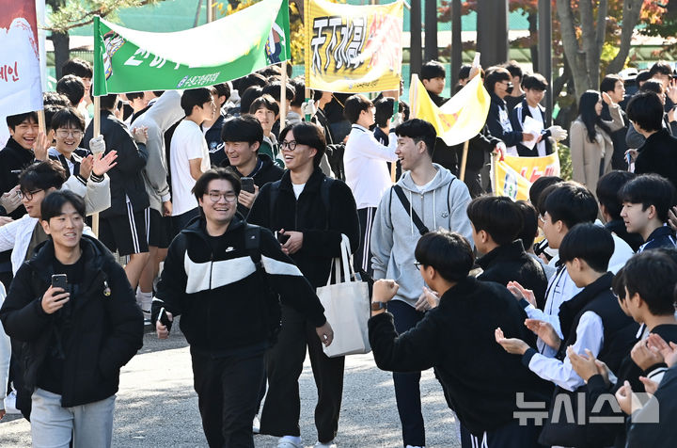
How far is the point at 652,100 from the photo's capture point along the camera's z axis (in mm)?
12934

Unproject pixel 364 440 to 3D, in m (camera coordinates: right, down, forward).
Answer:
(0.15, 1.27, 11.38)

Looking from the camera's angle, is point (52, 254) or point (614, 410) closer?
point (614, 410)

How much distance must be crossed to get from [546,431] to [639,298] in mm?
965

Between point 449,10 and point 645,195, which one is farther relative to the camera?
point 449,10

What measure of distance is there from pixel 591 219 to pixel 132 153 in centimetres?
772

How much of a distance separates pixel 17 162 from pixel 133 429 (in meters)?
2.00

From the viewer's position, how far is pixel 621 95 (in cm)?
2279

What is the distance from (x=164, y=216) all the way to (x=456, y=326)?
9789 mm

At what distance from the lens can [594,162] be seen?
2288cm

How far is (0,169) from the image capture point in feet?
41.1

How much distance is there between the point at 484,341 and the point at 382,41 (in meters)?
10.3

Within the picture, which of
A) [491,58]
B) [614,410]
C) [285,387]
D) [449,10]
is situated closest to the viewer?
[614,410]

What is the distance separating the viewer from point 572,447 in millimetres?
7451

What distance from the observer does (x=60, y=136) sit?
13.0m

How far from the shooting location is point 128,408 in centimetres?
1269

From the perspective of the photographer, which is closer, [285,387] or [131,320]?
[131,320]

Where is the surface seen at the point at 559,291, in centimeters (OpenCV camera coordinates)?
(99, 30, 869)

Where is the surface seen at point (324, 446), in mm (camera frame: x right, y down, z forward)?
(-77, 1260, 11026)

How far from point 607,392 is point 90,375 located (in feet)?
9.20

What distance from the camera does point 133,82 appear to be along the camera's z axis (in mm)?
13628

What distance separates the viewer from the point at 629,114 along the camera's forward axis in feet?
43.3

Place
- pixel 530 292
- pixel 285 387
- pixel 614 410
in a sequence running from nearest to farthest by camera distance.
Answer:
1. pixel 614 410
2. pixel 530 292
3. pixel 285 387
